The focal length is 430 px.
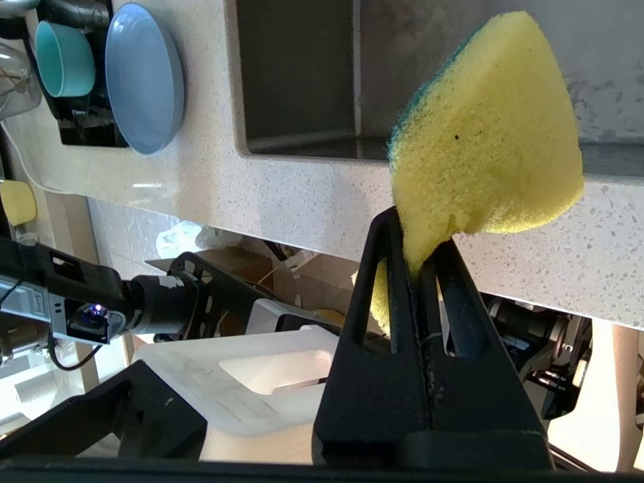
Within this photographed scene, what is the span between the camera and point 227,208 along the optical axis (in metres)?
0.59

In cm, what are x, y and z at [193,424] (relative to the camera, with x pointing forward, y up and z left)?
(28.4, -11.6, 8.1)

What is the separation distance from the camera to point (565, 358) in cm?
105.5

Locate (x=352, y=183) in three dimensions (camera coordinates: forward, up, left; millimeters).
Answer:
(430, 57, -31)

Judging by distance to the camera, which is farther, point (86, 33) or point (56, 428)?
point (86, 33)

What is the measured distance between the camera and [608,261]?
0.28 metres

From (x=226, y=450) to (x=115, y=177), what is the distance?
0.68m

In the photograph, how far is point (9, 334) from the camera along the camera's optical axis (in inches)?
47.80

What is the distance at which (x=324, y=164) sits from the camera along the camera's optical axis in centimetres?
45.2

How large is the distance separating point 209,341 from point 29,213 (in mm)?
1098

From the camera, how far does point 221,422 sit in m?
0.29

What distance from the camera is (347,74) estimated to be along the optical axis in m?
0.66

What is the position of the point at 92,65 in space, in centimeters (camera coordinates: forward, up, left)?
(76.4, 29.4, 38.0)

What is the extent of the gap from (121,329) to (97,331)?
0.124 feet

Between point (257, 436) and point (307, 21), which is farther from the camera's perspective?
point (307, 21)

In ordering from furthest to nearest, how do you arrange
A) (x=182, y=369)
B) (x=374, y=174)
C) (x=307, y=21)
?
(x=307, y=21) > (x=374, y=174) > (x=182, y=369)

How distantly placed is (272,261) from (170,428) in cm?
172.5

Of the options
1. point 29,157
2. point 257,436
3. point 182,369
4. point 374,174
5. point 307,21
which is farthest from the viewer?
point 29,157

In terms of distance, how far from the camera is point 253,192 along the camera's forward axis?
1.792 ft

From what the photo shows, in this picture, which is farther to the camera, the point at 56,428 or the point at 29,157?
the point at 29,157

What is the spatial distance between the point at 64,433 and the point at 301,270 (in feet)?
5.41

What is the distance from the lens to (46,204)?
1.20m

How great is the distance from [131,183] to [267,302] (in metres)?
0.36
